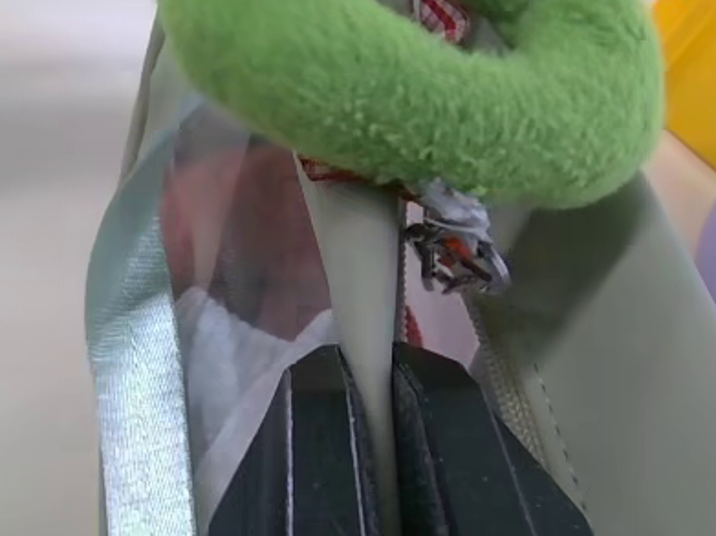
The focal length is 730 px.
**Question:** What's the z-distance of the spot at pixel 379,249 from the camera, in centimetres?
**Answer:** Close to 9.1 centimetres.

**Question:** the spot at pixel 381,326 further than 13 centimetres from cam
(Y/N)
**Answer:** N

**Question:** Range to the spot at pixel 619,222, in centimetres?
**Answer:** Estimated at 10.7 centimetres.

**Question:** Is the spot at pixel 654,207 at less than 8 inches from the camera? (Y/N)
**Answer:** Y

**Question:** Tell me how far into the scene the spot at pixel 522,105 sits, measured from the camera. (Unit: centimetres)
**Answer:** The depth is 8.6 centimetres.

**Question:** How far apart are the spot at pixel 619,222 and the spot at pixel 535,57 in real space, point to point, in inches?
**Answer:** roughly 1.1 inches

